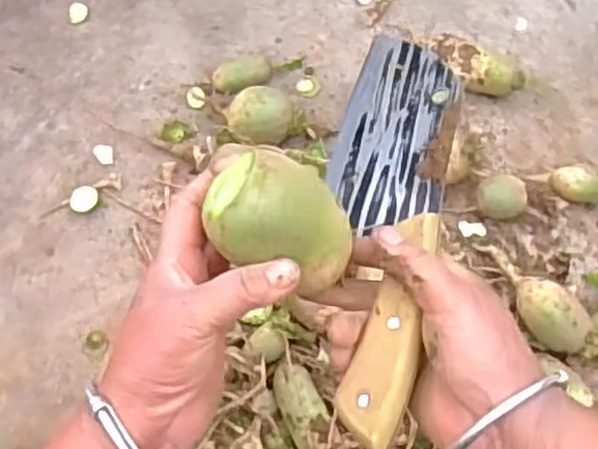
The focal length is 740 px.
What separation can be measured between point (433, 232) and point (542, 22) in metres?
0.732

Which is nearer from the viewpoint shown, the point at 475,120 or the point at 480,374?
the point at 480,374

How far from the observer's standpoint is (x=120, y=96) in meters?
0.982

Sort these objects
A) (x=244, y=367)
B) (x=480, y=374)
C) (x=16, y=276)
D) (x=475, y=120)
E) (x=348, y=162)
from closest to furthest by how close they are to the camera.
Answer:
(x=480, y=374)
(x=348, y=162)
(x=244, y=367)
(x=16, y=276)
(x=475, y=120)

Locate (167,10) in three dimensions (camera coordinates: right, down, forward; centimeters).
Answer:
(-19.1, -30.9, 104.5)

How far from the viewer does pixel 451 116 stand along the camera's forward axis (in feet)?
1.414

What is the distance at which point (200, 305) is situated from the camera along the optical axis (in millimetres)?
334

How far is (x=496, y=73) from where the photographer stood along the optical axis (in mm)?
926

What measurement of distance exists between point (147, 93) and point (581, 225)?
0.576 metres

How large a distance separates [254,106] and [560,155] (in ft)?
1.263

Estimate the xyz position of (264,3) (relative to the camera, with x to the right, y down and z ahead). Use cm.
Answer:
(-4.9, -31.9, 104.4)

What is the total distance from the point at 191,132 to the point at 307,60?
0.633 feet

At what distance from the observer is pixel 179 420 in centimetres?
34.6

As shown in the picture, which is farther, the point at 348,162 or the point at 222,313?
the point at 348,162

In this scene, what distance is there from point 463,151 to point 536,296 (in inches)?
7.36

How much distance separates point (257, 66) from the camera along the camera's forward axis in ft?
3.161

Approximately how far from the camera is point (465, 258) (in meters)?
0.863

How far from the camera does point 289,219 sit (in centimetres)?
34.3

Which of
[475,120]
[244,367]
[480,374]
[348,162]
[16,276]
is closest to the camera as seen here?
[480,374]

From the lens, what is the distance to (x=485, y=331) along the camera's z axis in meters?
0.337

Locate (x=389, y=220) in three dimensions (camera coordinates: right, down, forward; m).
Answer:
(0.050, -0.003, 0.413)

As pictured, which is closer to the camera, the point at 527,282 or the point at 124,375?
the point at 124,375

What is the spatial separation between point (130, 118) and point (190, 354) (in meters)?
0.684
